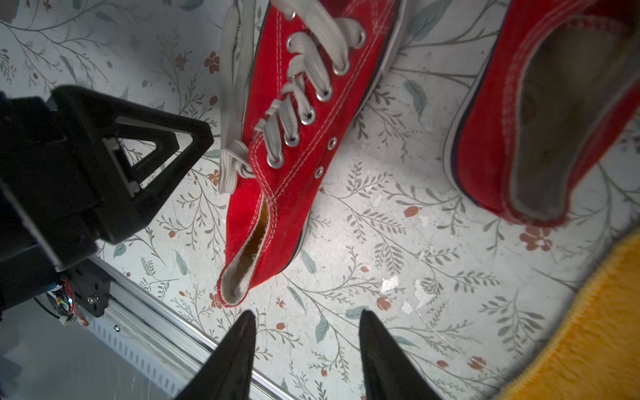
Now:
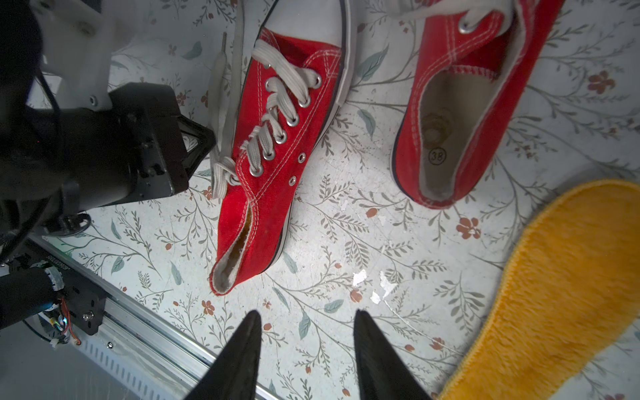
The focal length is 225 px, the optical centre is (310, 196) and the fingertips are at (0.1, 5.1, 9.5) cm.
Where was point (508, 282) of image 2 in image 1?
[584, 308]
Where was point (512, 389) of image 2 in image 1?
out of view
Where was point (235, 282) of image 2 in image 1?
[248, 290]
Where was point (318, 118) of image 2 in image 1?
[356, 91]
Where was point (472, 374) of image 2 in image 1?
out of view
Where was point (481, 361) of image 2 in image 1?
[533, 392]
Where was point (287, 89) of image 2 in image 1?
[320, 48]
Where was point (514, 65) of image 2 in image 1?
out of view
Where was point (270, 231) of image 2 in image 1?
[289, 232]
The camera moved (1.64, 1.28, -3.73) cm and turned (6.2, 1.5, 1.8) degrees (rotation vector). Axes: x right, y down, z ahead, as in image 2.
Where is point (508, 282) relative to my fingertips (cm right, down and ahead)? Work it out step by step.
Match in image 1: (584, 308)
Lens distortion: small
Without the rotation = (584, 308) rotated by (-6.2, -1.5, -1.8) degrees = (589, 327)
Disparity in x = 589 - 508 = 81 px
Pixels from centre = 589 - 310 = 279 px
Depth = (focal length × move right - pixels from centre × move ahead) / disparity = (225 × 1.64 - 279 × (-3.73)) / 81 = (369 - (-1040.67)) / 81 = 1409.67 / 81 = 17.4 cm
Right of the camera ≈ 15.4 cm
Down from the camera ≈ 6.3 cm
Offset = (right, down, depth) - fingertips = (15.4, 6.3, 17.4) - (0.1, 5.1, 9.5) = (15.3, 1.2, 7.9) cm
Between the fingers? no
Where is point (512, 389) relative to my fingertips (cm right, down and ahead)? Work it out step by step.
Match in image 1: out of view, so can't triangulate
Estimated depth ≈ 17.6 cm
Right of the camera ≈ 15.9 cm
Down from the camera ≈ 14.2 cm
Offset = (right, down, depth) - fingertips = (15.9, 14.2, 17.6) - (0.1, 5.1, 9.5) = (15.8, 9.1, 8.1) cm
Between the fingers? no
